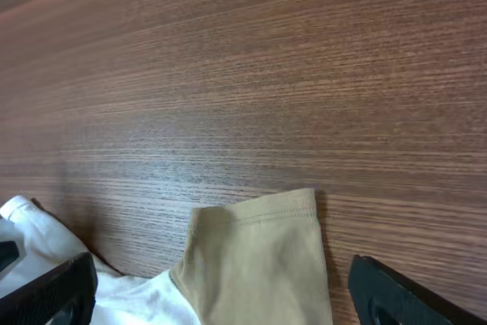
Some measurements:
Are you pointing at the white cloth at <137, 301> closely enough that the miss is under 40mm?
No.
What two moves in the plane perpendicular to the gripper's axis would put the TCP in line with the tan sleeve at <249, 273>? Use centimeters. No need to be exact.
It's 1cm right and 5cm down.
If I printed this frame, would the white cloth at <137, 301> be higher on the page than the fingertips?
No.
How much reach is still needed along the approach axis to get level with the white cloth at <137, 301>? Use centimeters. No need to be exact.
5cm.
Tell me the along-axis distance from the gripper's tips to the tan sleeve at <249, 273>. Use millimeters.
The tan sleeve at <249, 273>: 48mm.
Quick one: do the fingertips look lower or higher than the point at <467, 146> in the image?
In the image, the fingertips appear lower than the point at <467, 146>.
